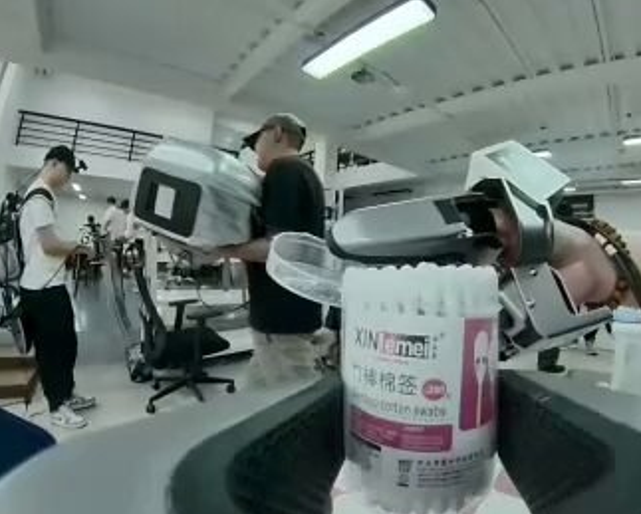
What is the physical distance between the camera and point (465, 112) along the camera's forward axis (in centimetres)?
294.3

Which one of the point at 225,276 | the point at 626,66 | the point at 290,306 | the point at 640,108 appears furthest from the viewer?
the point at 225,276

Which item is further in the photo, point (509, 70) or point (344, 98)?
point (344, 98)

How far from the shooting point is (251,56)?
8.434 feet

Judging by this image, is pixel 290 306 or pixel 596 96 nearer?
pixel 290 306

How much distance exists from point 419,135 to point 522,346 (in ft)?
15.340

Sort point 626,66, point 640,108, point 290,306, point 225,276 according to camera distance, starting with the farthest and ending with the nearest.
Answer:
point 225,276 → point 640,108 → point 626,66 → point 290,306

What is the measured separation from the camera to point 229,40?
2.418 meters

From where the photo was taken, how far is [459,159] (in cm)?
500.0

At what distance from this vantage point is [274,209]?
3.479ft

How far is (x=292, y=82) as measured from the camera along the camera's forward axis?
310.6 cm

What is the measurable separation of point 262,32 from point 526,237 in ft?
9.606

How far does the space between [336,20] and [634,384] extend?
3223 mm

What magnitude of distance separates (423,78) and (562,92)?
5.185 ft

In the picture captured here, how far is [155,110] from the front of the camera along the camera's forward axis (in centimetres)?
718.4

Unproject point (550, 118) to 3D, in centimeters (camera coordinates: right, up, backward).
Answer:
(284.1, 181.5, -280.1)

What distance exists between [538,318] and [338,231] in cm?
12.5

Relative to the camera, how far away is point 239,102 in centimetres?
339.5

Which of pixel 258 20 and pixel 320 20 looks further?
pixel 258 20

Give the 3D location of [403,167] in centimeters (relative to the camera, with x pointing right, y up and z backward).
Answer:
(145.3, 163.3, -512.8)

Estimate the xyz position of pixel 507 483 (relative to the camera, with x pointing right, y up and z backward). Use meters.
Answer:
(0.262, -0.373, -0.352)

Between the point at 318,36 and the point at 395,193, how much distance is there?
422.1cm

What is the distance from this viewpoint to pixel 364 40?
68.69 inches
